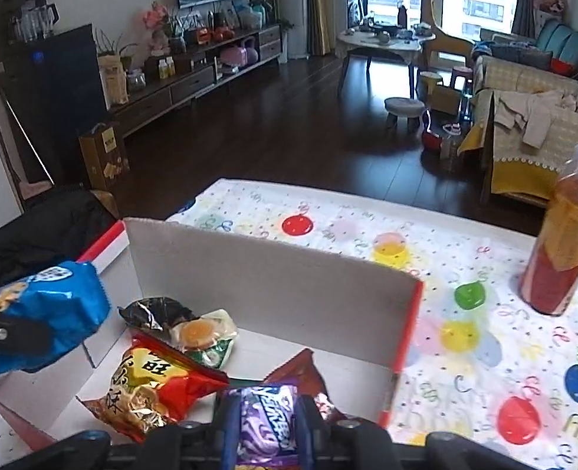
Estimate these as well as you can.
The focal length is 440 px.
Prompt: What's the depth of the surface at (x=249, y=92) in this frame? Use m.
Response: approx. 3.557 meters

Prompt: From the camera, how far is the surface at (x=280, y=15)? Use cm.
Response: approx. 424.0 centimeters

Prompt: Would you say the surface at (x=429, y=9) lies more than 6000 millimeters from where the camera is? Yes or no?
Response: no

